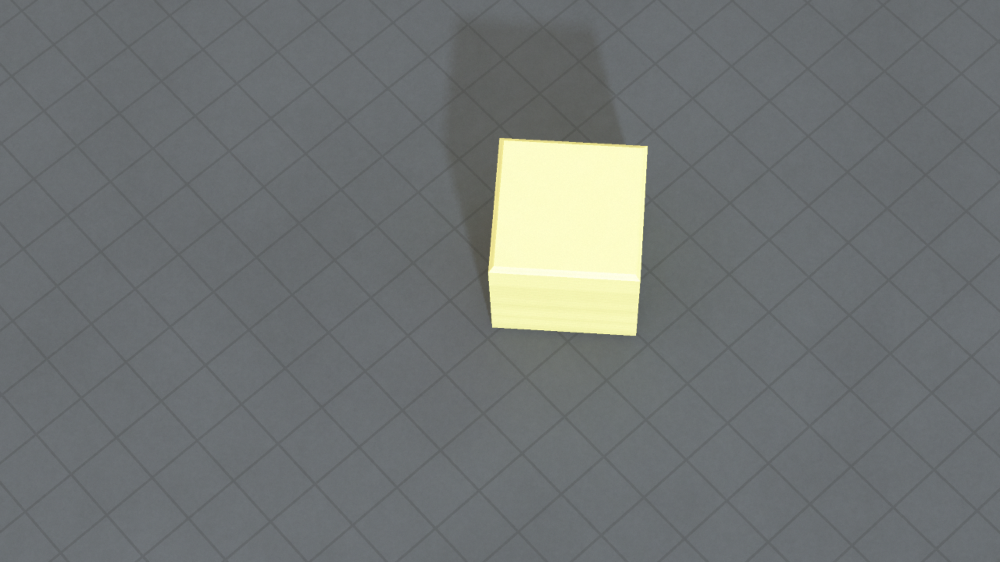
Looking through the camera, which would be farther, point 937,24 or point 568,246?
point 937,24

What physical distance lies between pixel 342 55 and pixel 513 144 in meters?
0.056

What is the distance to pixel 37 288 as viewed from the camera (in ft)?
1.429

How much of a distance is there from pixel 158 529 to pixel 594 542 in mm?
80

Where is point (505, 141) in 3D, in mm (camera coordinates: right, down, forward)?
(1, -26, 415)

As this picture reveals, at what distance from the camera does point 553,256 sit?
40.6 cm

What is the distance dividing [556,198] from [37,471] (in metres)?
0.109

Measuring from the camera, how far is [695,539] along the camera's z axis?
0.412 metres

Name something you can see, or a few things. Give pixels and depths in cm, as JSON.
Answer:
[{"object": "cube", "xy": [567, 236], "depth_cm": 40.7}]

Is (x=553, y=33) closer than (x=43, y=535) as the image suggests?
No

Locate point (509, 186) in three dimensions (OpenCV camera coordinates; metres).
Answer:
(0.002, -0.017, 0.412)

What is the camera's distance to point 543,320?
0.424 meters

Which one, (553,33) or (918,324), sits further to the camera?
(553,33)

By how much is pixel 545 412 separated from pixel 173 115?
3.82 inches

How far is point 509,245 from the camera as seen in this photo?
0.407 m

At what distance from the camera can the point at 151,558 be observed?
0.413 metres

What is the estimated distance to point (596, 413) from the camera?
16.63 inches

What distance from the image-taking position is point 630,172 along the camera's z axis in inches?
16.23
